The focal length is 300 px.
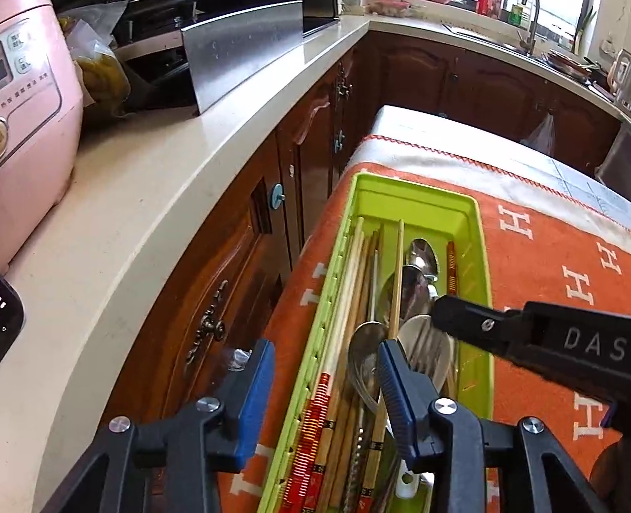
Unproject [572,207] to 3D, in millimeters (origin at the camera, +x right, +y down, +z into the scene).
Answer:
(385, -81, 329)

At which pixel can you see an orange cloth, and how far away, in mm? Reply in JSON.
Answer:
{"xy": [559, 254], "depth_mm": 271}

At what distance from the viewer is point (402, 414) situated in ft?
0.246

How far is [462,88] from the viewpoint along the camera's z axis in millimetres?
892

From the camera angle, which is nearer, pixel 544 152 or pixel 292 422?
pixel 292 422

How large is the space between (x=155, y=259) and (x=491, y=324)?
0.590 ft

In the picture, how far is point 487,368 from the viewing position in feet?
0.512

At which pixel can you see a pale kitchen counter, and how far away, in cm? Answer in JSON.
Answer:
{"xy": [136, 213], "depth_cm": 16.7}

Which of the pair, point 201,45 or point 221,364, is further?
point 221,364

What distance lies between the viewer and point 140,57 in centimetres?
20.7

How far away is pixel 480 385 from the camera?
157 millimetres

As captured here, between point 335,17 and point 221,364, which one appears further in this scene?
point 335,17

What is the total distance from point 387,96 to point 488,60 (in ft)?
1.382

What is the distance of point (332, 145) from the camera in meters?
0.734

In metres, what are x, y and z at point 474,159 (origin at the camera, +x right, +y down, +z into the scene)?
(0.227, -0.142, 0.378)

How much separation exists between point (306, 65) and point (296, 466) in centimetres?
43.6

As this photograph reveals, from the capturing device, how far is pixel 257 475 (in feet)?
0.503

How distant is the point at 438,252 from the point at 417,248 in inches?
1.29

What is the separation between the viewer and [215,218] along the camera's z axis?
26.9 cm

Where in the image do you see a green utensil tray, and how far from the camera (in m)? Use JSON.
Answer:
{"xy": [466, 213], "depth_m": 0.260}

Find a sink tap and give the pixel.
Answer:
[535, 18]
